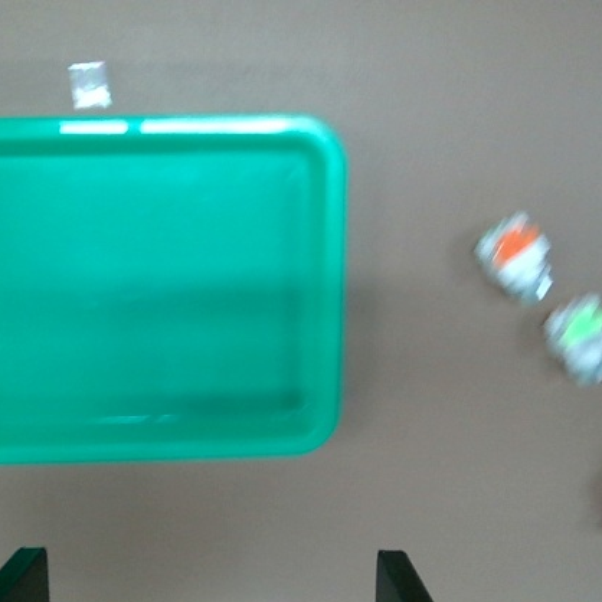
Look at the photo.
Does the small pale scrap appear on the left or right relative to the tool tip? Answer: Left
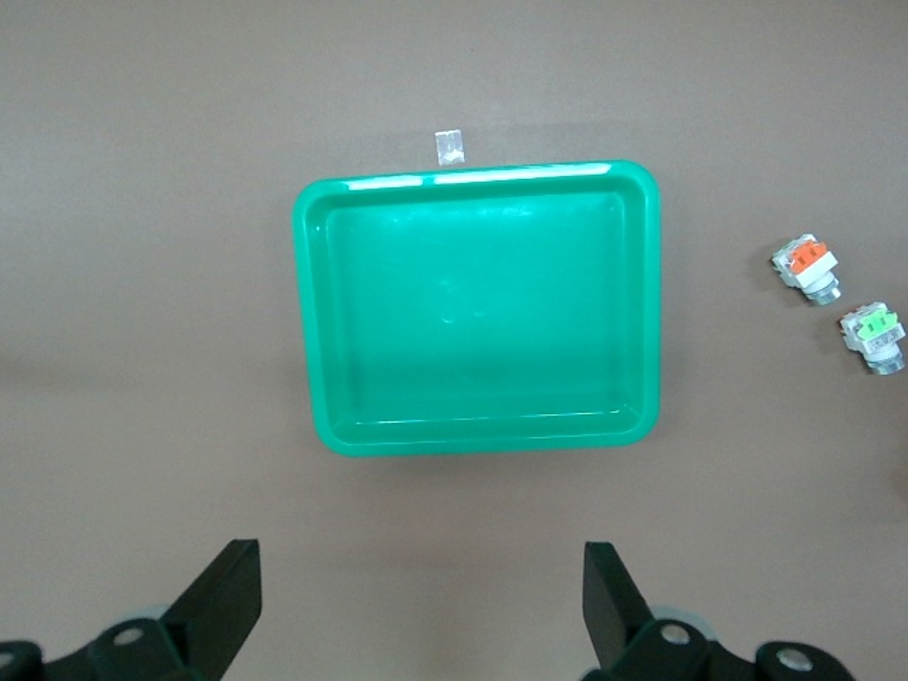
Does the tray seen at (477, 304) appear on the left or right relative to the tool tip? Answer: Right
